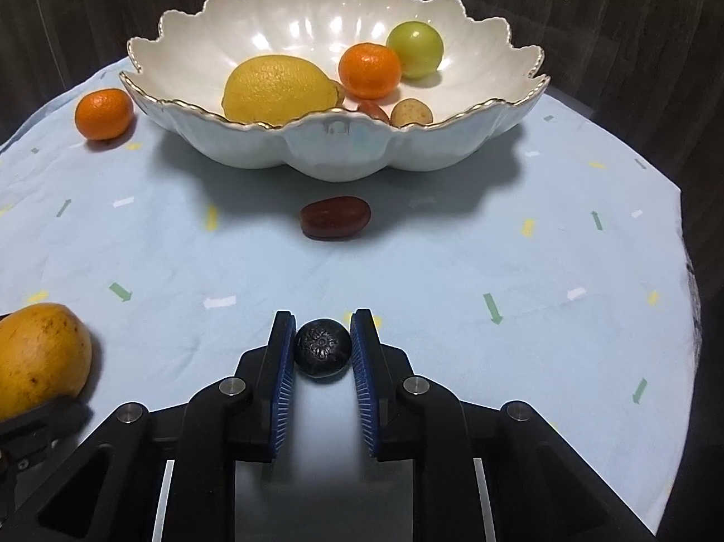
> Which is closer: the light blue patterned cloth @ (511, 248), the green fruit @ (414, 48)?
light blue patterned cloth
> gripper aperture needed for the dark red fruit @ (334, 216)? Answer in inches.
0.8
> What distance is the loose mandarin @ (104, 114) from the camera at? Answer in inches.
7.7
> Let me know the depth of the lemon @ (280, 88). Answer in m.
0.159
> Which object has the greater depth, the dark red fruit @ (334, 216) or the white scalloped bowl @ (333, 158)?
dark red fruit
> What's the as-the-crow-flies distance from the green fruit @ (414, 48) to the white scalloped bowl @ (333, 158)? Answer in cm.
15.8
